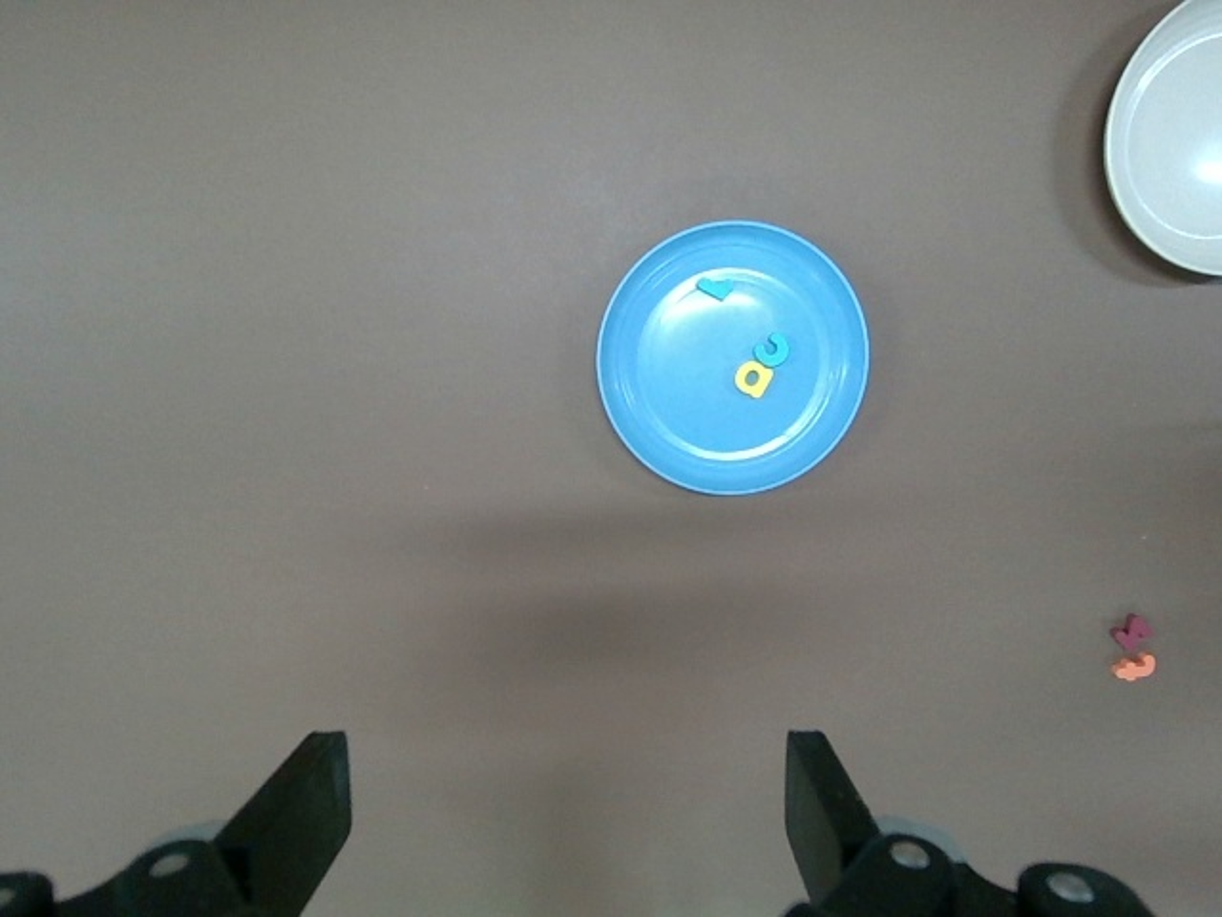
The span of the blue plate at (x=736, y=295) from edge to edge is 0.20 m.
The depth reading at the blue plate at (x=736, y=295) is 0.55 m.
